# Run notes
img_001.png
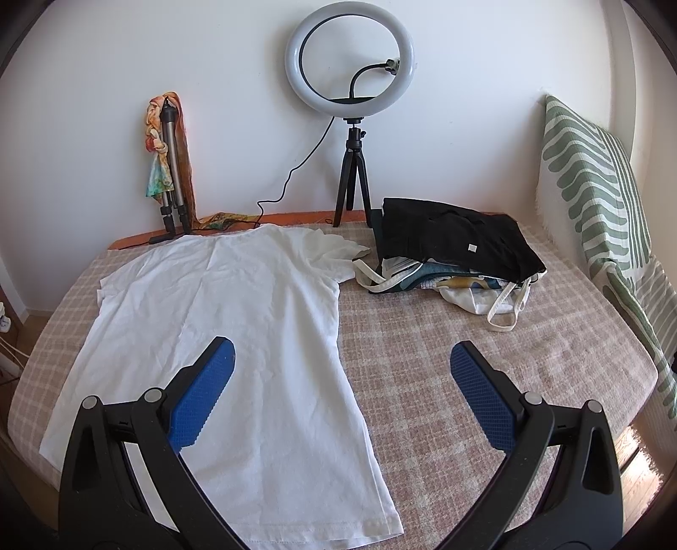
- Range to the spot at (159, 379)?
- 23.1cm.
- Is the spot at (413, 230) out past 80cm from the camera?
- No.
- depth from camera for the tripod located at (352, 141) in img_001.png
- 47.8cm.
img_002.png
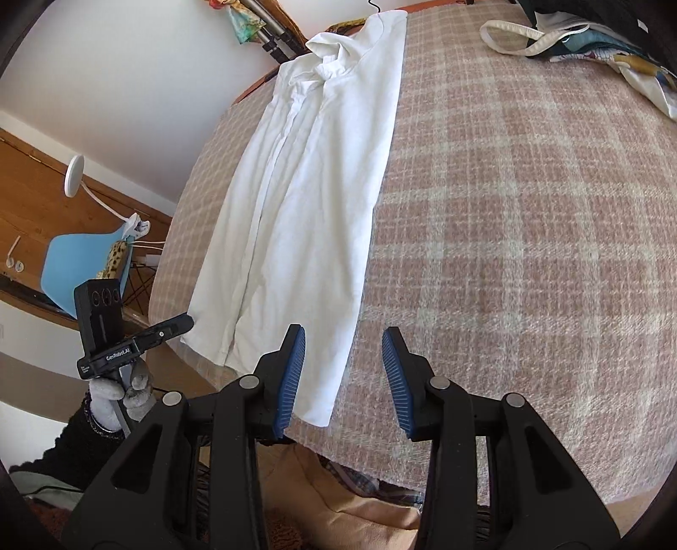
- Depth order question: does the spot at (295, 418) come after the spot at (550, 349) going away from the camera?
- Yes.
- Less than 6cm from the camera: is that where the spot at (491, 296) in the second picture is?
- No.
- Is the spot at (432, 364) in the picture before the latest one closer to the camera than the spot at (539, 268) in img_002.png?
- No.
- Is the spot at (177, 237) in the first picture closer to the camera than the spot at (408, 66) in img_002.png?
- No.
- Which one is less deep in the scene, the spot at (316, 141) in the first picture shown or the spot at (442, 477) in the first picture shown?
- The spot at (442, 477) in the first picture shown.
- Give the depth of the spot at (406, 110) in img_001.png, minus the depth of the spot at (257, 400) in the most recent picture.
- 43.0cm.
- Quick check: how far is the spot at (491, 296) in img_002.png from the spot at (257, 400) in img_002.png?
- 11.6cm.
